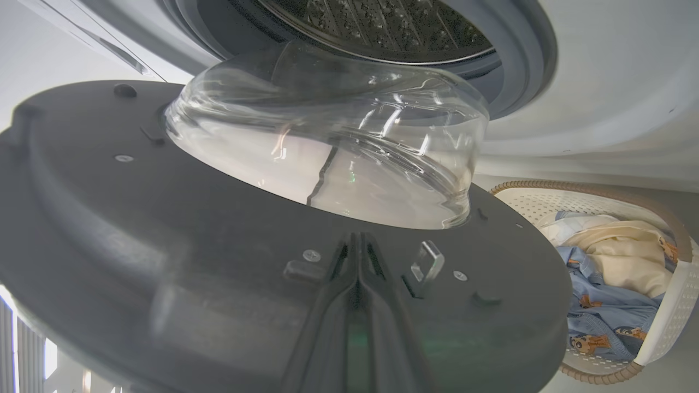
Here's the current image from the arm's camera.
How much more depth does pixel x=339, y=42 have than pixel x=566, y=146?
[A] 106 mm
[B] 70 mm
B

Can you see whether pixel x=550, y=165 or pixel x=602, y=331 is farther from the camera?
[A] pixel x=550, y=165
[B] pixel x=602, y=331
A

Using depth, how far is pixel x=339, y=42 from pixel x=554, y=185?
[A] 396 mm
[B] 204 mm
A

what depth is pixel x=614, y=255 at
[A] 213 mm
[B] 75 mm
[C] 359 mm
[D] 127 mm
C

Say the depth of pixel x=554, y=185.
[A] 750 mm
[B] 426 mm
B

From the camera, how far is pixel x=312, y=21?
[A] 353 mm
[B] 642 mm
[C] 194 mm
A

